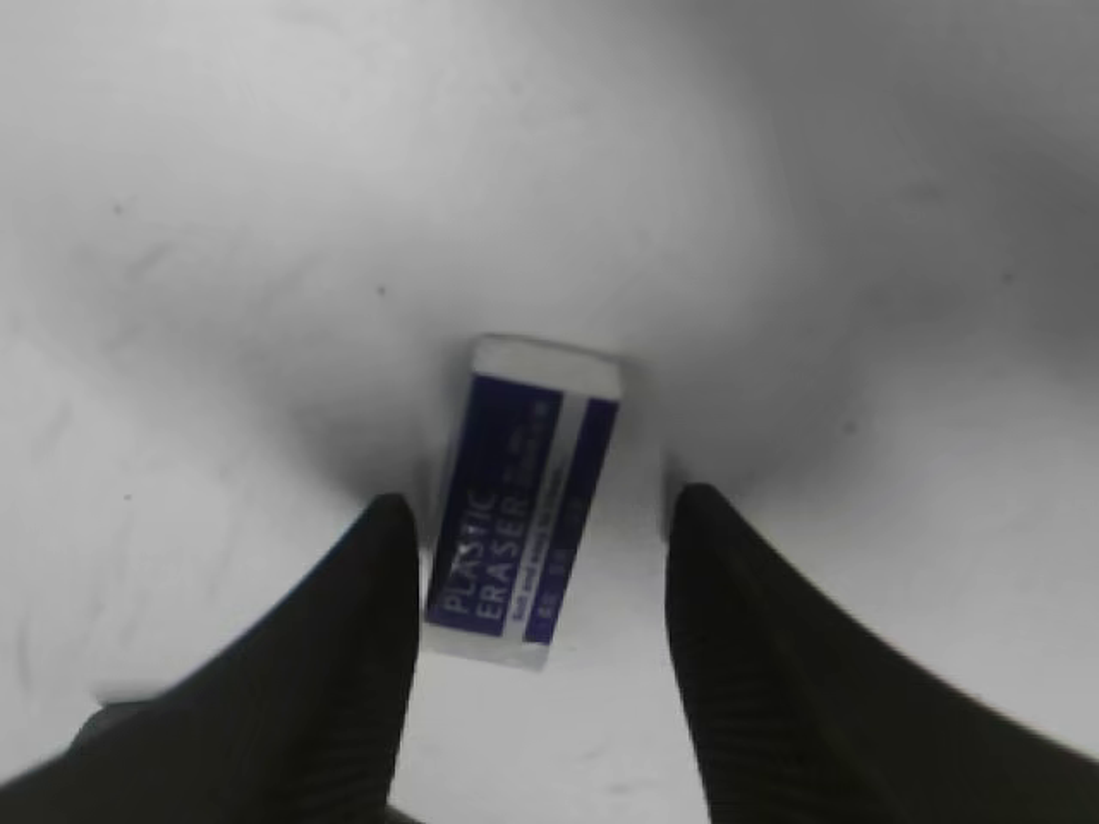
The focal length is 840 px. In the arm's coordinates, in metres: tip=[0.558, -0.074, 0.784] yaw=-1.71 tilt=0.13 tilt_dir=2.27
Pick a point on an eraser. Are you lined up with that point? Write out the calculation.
Eraser: at (524, 522)
Where the gripper would land: (545, 557)
Error right in the picture ≈ -0.003 m
Error up in the picture ≈ 0.011 m
Picture right, in the arm's axes = (cos(yaw), sin(yaw)) = (cos(-1.71), sin(-1.71)) = (-0.139, -0.990)
Picture up, in the arm's axes = (-sin(yaw), cos(yaw)) = (0.990, -0.139)
Move = error right · picture right + error up · picture up = -0.003 · (-0.139, -0.990) + 0.011 · (0.990, -0.139) = (0.011, 0.001) m
Goal = tip + move = (0.558, -0.074) + (0.011, 0.001) = (0.569, -0.073) m
Length of the move = √(0.011² + 0.001²) = 0.011 m
Lined up (within 0.02 m)? 0.011 < 0.02, so yes
